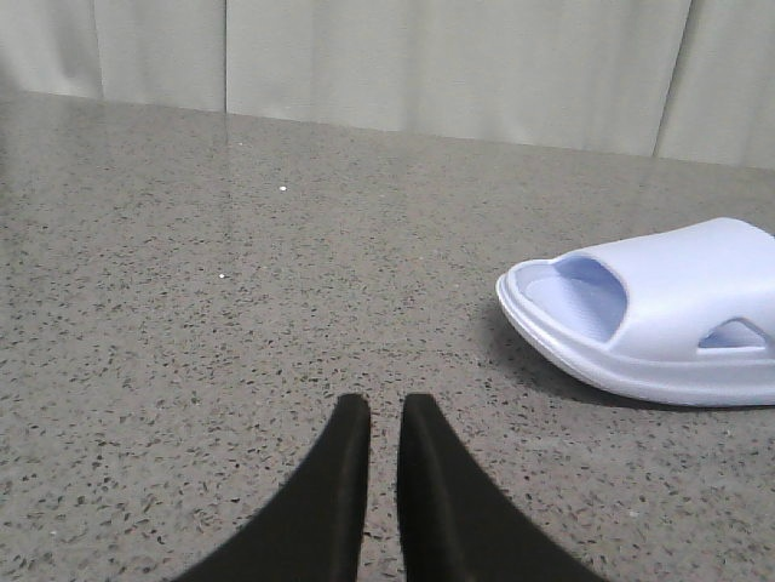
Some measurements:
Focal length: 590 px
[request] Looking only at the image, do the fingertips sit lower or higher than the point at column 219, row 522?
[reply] higher
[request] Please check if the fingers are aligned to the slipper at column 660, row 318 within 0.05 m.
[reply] no
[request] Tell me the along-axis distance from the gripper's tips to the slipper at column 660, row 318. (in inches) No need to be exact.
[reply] 5 in
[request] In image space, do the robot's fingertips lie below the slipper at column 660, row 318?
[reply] yes
